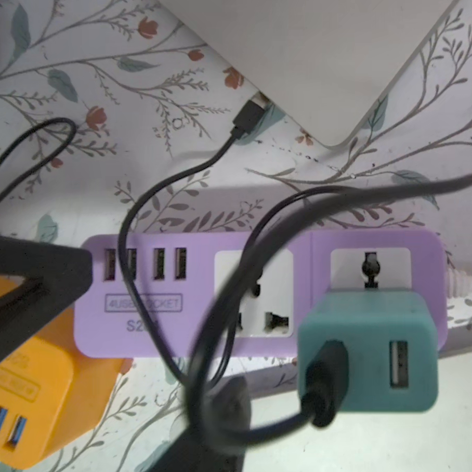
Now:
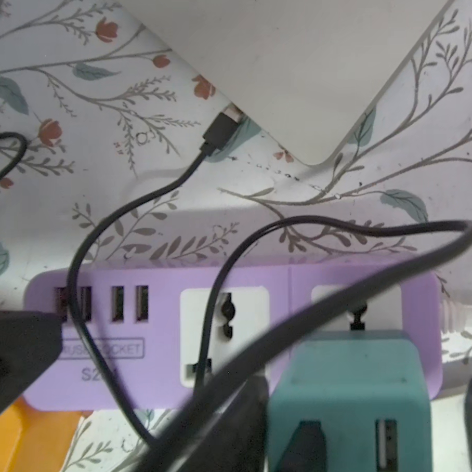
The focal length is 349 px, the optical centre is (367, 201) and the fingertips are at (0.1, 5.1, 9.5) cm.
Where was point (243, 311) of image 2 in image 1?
[270, 272]
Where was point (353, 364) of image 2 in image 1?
[369, 304]
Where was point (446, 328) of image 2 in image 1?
[451, 293]
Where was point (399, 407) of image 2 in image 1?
[410, 329]
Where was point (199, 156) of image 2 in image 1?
[230, 138]
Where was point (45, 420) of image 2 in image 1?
[93, 367]
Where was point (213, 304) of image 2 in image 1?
[244, 265]
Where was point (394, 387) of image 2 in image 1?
[405, 315]
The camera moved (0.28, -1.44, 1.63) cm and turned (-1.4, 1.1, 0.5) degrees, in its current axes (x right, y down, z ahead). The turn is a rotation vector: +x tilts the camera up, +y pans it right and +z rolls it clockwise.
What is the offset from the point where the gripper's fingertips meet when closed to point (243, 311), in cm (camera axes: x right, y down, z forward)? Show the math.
In image 1: (270, 272)
Lens distortion: small
With the camera's turn undone = (270, 272) rotated by (1.4, -1.1, -0.5) degrees = (264, 264)
Parallax in y = 264 − 311 = -47 px
Pixels from centre = 264 − 201 = 63 px
Depth = (focal length × move down − pixels from centre × move ahead) ÷ parallax = (349 × (-1.44) − 63 × 1.63) ÷ (-47) = (-502.56 − 102.69) ÷ (-47) = -605.25 ÷ (-47) = 12.9 cm
Right of the camera ≈ -4.6 cm
Down from the camera ≈ 3.8 cm
From the fingertips = (right, down, depth) − fingertips = (-4.6, 3.8, 12.9) − (0.1, 5.1, 9.5) = (-4.7, -1.3, 3.4) cm
Between the fingers? no
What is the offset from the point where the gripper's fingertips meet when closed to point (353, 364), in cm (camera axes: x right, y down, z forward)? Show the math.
In image 1: (369, 304)
Lens distortion: small
With the camera's turn undone = (369, 304) rotated by (1.4, -1.1, -0.5) degrees = (363, 295)
Parallax in y = 295 − 364 = -69 px
Pixels from centre = 295 − 201 = 94 px
Depth = (focal length × move down − pixels from centre × move ahead) ÷ parallax = (349 × (-1.44) − 94 × 1.63) ÷ (-69) = (-502.56 − 153.22) ÷ (-69) = -655.78 ÷ (-69) = 9.5 cm
Right of the camera ≈ -0.4 cm
Down from the camera ≈ 4.1 cm
From the fingertips = (right, down, depth) − fingertips = (-0.4, 4.1, 9.5) − (0.1, 5.1, 9.5) = (-0.5, -1.0, 0.0) cm
Between the fingers? yes
